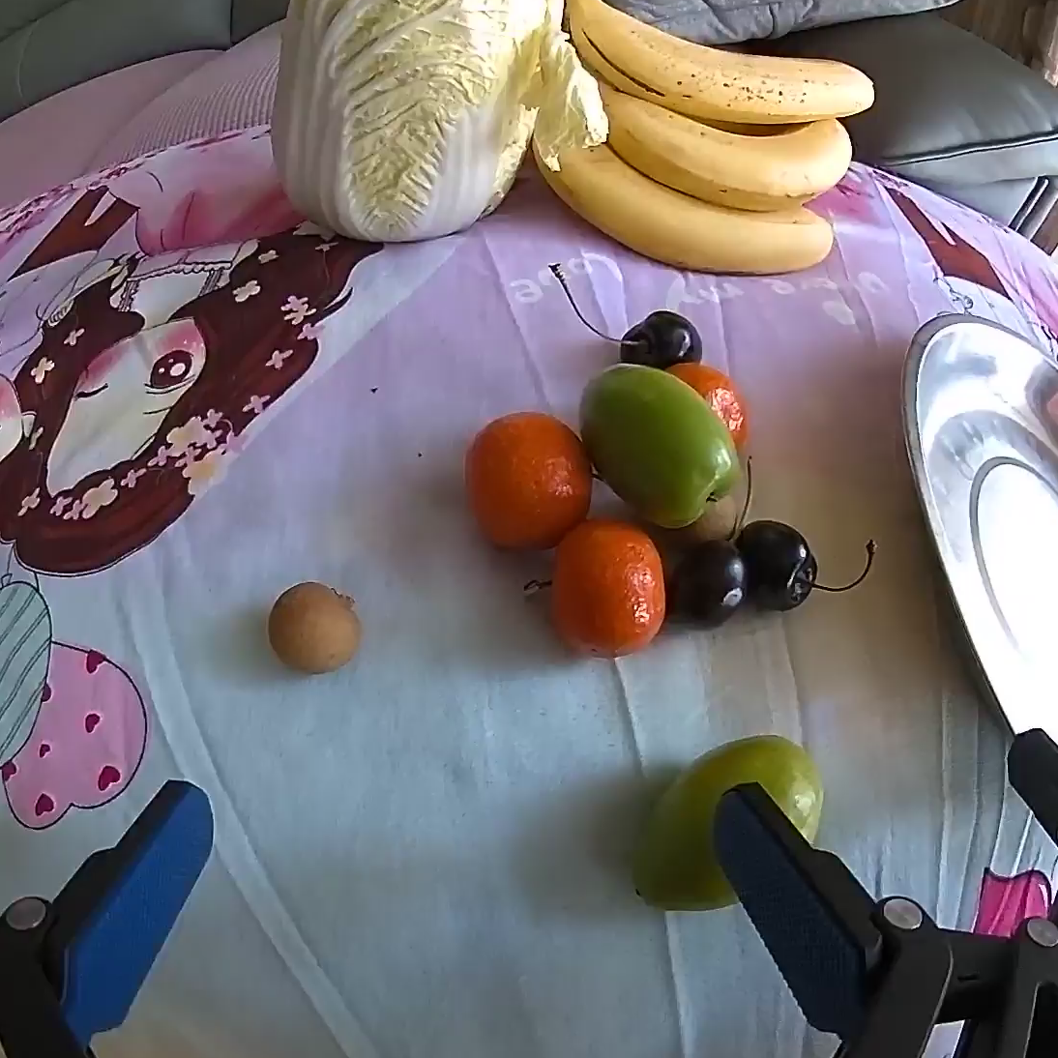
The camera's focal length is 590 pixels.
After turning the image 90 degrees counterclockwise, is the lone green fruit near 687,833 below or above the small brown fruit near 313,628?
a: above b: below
a
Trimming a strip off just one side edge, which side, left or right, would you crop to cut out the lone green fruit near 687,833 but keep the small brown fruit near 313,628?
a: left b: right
b
